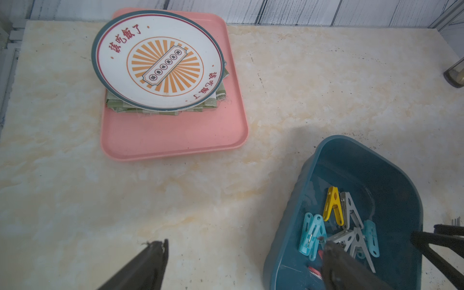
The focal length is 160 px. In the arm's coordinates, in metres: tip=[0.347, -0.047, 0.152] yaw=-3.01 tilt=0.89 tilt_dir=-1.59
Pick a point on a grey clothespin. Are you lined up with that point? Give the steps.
Grey clothespin: at (348, 208)
Where the gripper would land if lowered straight down: (218, 234)
Offset right in the picture ≈ 0.204 m
Offset up in the picture ≈ 0.033 m
Picture right, in the arm's axes = (cos(yaw), sin(yaw)) = (cos(-3.01), sin(-3.01)) = (-0.991, -0.131)
Picture up, in the arm's axes = (-sin(yaw), cos(yaw)) = (0.131, -0.991)
Move = offset right * picture right + offset up * picture up = 0.204 * (-0.991, -0.131) + 0.033 * (0.131, -0.991) = (-0.198, -0.059) m
New position = tip + move = (0.347, -0.047) + (-0.198, -0.059) = (0.149, -0.106) m
Distance to move = sqrt((-0.198)^2 + (-0.059)^2) = 0.207 m
Lined up (within 0.02 m)? 0.207 >= 0.02, so no
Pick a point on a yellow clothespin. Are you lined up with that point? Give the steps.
Yellow clothespin: at (332, 201)
Where the gripper would land if lowered straight down: (218, 234)
Offset right in the picture ≈ 0.176 m
Offset up in the picture ≈ 0.042 m
Picture right, in the arm's axes = (cos(yaw), sin(yaw)) = (cos(-3.01), sin(-3.01)) = (-0.991, -0.131)
Picture up, in the arm's axes = (-sin(yaw), cos(yaw)) = (0.131, -0.991)
Move = offset right * picture right + offset up * picture up = 0.176 * (-0.991, -0.131) + 0.042 * (0.131, -0.991) = (-0.169, -0.065) m
New position = tip + move = (0.347, -0.047) + (-0.169, -0.065) = (0.178, -0.112) m
Distance to move = sqrt((-0.169)^2 + (-0.065)^2) = 0.181 m
Lined up (within 0.02 m)? 0.181 >= 0.02, so no
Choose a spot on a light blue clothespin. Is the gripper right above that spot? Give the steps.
Light blue clothespin: at (313, 231)
Where the gripper would land if lowered straight down: (218, 234)
Offset right in the picture ≈ 0.135 m
Offset up in the picture ≈ 0.003 m
Picture right, in the arm's axes = (cos(yaw), sin(yaw)) = (cos(-3.01), sin(-3.01)) = (-0.991, -0.131)
Picture up, in the arm's axes = (-sin(yaw), cos(yaw)) = (0.131, -0.991)
Move = offset right * picture right + offset up * picture up = 0.135 * (-0.991, -0.131) + 0.003 * (0.131, -0.991) = (-0.133, -0.021) m
New position = tip + move = (0.347, -0.047) + (-0.133, -0.021) = (0.214, -0.068) m
Distance to move = sqrt((-0.133)^2 + (-0.021)^2) = 0.135 m
Lined up (within 0.02 m)? 0.135 >= 0.02, so no
